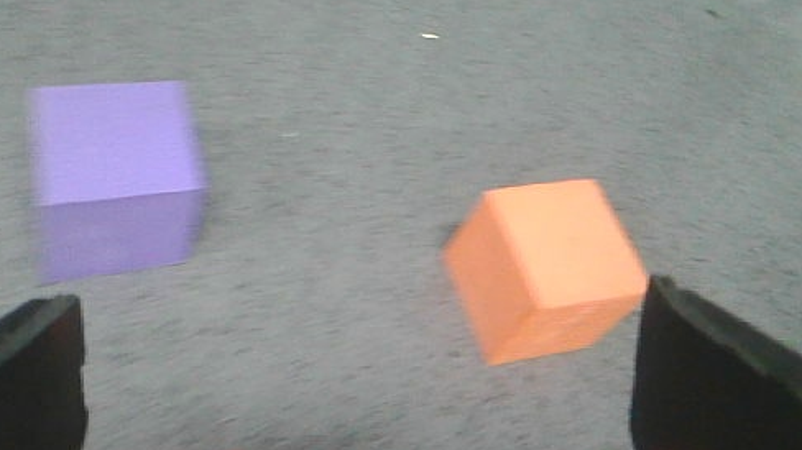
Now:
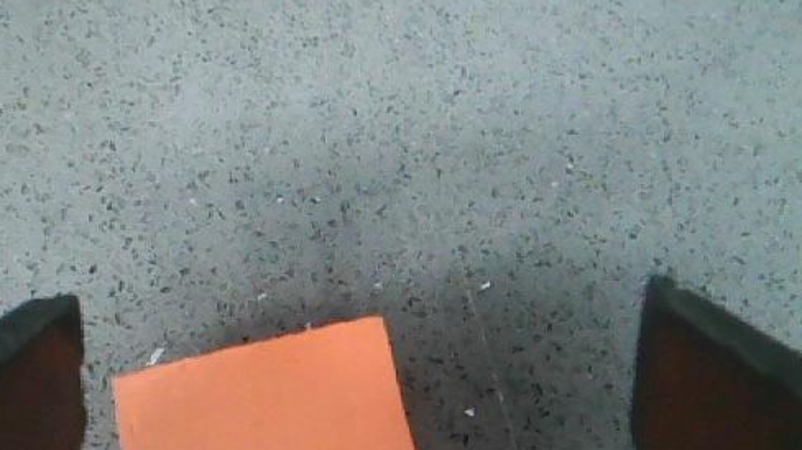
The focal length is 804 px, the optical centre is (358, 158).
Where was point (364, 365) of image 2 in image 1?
[593, 191]
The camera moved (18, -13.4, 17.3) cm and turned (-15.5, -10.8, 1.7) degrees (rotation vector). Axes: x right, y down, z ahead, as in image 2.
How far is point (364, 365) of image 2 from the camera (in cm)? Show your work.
Match in image 1: (593, 191)
Lens distortion: small
Without the rotation = (593, 191) rotated by (15.5, 10.8, -1.7) degrees = (777, -47)
Shift in x = 777 - 364 = 413 px
Pixels from centre = 777 - 358 = 419 px
Depth = (focal length * move right - pixels from centre * move ahead) / shift = (804 * 18 - 419 * 17.3) / 413 = (14472 - 7248.7) / 413 = 7223.3 / 413 = 17.5 cm
